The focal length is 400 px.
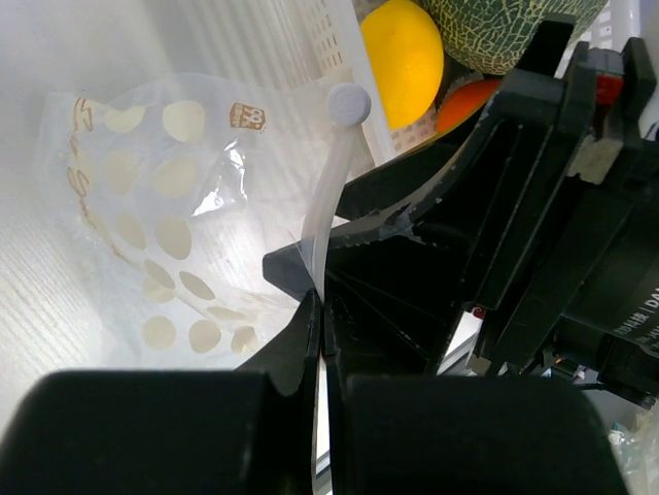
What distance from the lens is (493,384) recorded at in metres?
0.033

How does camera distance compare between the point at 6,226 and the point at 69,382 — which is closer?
the point at 69,382

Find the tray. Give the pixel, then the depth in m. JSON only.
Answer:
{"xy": [309, 41], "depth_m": 0.294}

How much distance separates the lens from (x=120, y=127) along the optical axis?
24.4 cm

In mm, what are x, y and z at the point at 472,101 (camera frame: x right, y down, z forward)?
(110, -116, 311)

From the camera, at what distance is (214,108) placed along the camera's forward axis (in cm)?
25.7

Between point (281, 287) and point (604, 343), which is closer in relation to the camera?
point (281, 287)

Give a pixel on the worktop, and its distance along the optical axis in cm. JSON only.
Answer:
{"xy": [31, 299], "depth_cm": 24.1}

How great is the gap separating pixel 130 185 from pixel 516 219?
0.233 m

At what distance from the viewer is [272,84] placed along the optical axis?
0.940ft

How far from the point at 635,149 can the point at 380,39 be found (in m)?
0.219

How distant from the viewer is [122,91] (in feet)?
0.797

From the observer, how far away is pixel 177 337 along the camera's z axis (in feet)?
0.931

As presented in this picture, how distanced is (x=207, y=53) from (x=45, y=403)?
0.909 ft

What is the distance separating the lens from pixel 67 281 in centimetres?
24.9

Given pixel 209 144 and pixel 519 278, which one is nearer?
pixel 519 278

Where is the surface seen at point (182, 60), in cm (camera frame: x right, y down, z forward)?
(-9.5, -12.3, 25.6)

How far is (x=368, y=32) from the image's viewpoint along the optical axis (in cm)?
26.5

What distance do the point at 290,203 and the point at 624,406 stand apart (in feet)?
2.308
